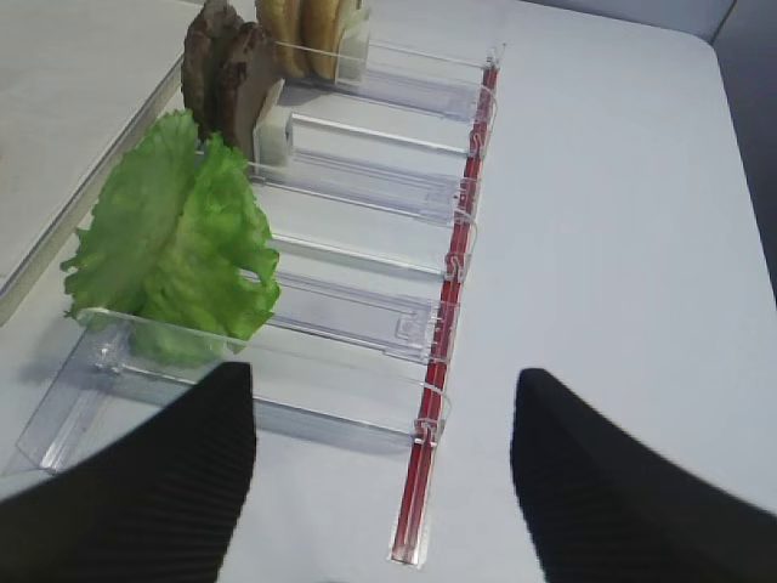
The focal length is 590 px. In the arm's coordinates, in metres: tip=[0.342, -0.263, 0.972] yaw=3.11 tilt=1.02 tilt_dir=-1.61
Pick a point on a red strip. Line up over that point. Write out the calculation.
Red strip: at (426, 462)
Where the gripper would land: (378, 567)
Offset right in the image ≈ 0.024 m
Offset up in the image ≈ 0.048 m
Image right, in the arm's axes = (cos(yaw), sin(yaw)) = (cos(3.11), sin(3.11)) = (-1.000, 0.032)
Image up, in the arm's axes = (-sin(yaw), cos(yaw)) = (-0.032, -1.000)
Move = offset right × image right + offset up × image up = 0.024 × (-1.000, 0.032) + 0.048 × (-0.032, -1.000) = (-0.026, -0.047) m
Goal = tip + move = (0.342, -0.263) + (-0.026, -0.047) = (0.316, -0.310) m
Distance to move = √((-0.026)² + (-0.047)²) = 0.054 m
Lined up already (within 0.02 m)? 0.054 ≥ 0.02, so no
